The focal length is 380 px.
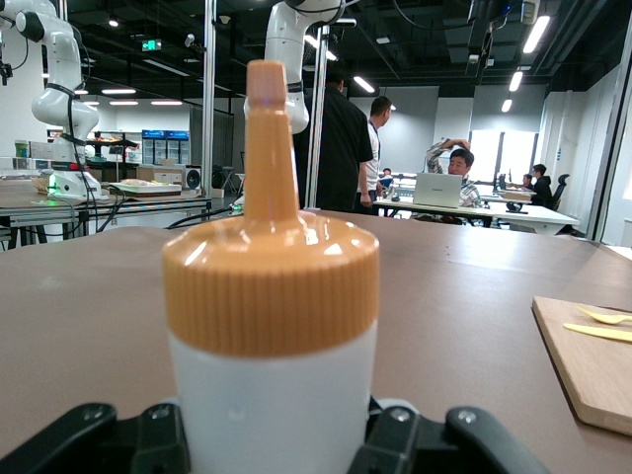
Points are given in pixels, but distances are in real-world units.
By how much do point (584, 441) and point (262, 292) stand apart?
33.3 centimetres

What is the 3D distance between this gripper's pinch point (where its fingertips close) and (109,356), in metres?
0.270

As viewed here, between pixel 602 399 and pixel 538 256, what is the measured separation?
2.715 feet

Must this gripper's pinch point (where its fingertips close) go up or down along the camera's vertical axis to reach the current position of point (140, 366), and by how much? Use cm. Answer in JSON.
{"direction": "down", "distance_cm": 5.6}

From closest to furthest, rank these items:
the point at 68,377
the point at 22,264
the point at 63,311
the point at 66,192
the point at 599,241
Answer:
the point at 68,377 → the point at 63,311 → the point at 22,264 → the point at 599,241 → the point at 66,192

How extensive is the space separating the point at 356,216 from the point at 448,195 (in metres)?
1.358

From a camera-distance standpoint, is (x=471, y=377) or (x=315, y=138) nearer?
(x=471, y=377)

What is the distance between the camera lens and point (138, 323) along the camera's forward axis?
0.432 metres

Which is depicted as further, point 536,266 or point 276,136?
point 536,266

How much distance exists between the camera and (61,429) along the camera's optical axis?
0.097m

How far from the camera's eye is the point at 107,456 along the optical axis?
0.097 m

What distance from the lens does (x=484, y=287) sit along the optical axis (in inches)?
27.19

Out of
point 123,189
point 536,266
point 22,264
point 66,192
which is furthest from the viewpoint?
point 123,189

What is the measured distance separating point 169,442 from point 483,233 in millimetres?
1498

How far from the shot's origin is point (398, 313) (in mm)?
529

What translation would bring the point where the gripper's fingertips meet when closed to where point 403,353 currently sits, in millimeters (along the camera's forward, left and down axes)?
(249, -103, 64)

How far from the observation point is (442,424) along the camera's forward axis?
11.0 centimetres

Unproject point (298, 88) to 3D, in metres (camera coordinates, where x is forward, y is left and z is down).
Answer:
(1.103, 0.057, -0.435)

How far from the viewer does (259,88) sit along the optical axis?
0.278 feet

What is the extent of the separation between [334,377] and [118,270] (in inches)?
25.01

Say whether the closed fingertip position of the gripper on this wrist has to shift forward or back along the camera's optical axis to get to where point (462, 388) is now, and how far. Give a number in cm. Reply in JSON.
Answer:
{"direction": "forward", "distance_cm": 18.6}

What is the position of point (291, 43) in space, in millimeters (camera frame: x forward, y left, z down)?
(1036, 73, -531)

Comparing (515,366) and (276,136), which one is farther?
(515,366)

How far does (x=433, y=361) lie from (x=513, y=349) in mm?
116

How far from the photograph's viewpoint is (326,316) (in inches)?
3.11

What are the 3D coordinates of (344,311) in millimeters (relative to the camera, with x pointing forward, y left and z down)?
(82, -5, 16)

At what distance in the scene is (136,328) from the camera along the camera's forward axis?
0.420m
